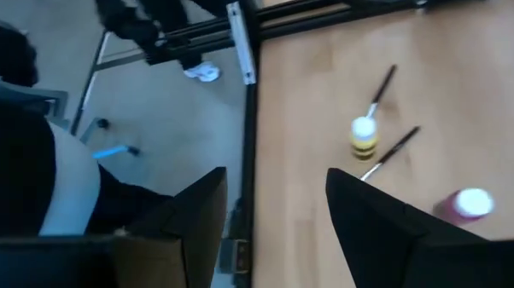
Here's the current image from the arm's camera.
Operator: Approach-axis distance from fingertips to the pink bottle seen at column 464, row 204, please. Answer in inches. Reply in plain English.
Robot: Depth-wise, along the approach, the pink bottle seen at column 464, row 204 lies in front of the fingers by 5.4 in.
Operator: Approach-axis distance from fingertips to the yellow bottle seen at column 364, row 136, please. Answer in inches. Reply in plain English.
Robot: Depth-wise, along the approach, the yellow bottle seen at column 364, row 136 lies in front of the fingers by 8.8 in.
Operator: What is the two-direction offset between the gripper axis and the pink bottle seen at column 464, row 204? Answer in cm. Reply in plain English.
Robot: The sideways and vertical offset from the gripper's axis to the pink bottle seen at column 464, row 204 is 20.1 cm right and 11.0 cm down.
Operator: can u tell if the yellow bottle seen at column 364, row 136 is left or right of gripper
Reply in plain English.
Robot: Relative to my fingers, the yellow bottle seen at column 364, row 136 is on my right.
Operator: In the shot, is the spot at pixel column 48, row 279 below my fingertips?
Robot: Yes.
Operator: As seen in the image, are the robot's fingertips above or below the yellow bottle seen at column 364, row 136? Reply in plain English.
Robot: In the image, the robot's fingertips are below the yellow bottle seen at column 364, row 136.
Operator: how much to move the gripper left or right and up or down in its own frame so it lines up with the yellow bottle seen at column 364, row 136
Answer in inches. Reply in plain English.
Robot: In the gripper's frame, pointing the fingers straight at the yellow bottle seen at column 364, row 136 calls for a shift of 4.9 in right and 2.7 in down.
